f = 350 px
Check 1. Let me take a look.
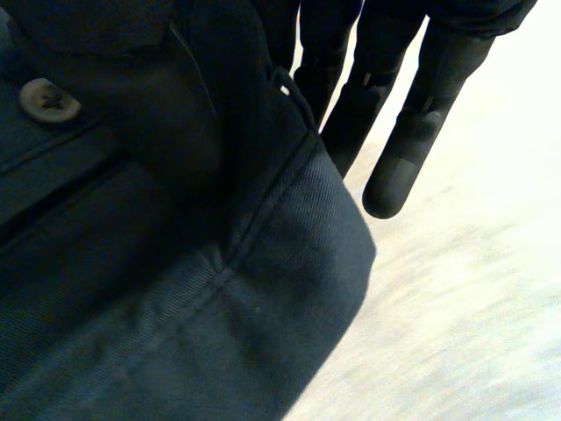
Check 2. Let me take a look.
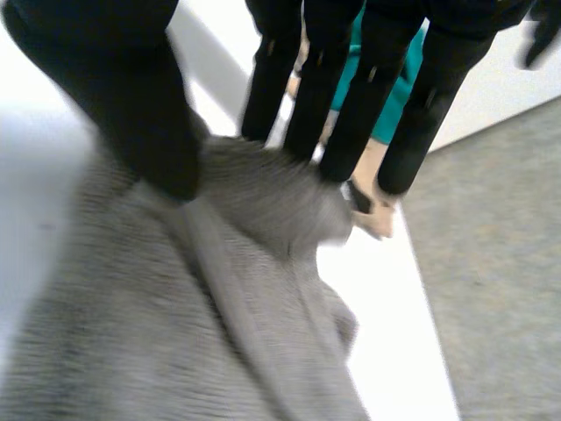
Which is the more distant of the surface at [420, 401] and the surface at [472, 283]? the surface at [472, 283]
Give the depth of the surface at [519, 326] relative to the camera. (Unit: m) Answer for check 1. about 0.528 metres
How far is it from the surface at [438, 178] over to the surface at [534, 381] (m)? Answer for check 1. about 0.340 metres
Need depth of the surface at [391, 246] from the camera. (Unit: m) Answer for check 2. about 0.606 metres
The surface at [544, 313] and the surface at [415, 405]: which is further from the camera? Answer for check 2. the surface at [544, 313]
